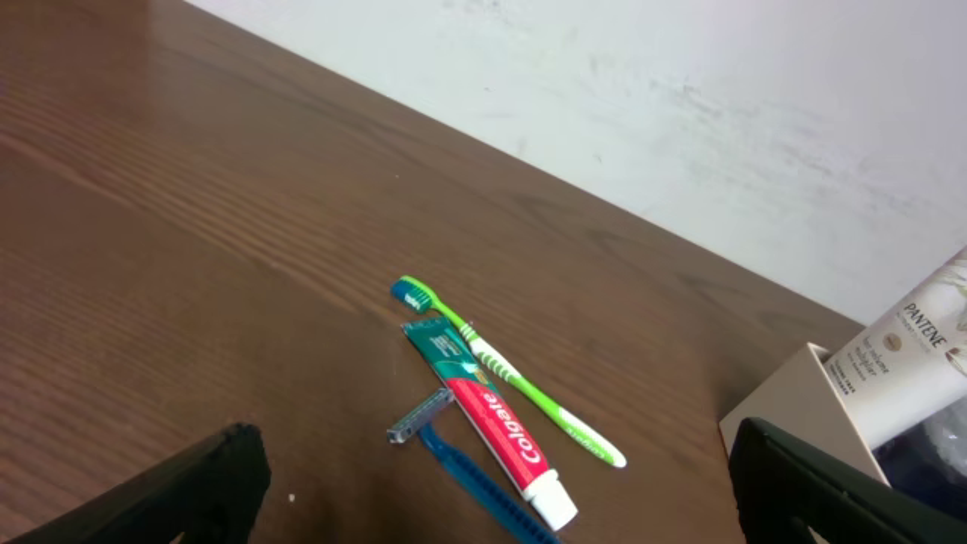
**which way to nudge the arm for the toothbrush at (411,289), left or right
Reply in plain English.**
Going by the photo, left.

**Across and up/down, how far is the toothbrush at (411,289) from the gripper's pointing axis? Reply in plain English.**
You'd move 5.1 centimeters left and 8.4 centimeters down.

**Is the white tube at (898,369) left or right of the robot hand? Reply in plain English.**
The white tube at (898,369)? right.

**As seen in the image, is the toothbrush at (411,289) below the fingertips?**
No.

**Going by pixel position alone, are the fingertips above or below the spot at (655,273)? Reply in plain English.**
The fingertips appear below the spot at (655,273) in the photo.

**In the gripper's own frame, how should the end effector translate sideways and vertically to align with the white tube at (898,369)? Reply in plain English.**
Move the gripper 21.7 centimeters right and 8.6 centimeters down.

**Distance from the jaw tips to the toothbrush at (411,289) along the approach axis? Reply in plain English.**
Estimated 22.3 centimeters.

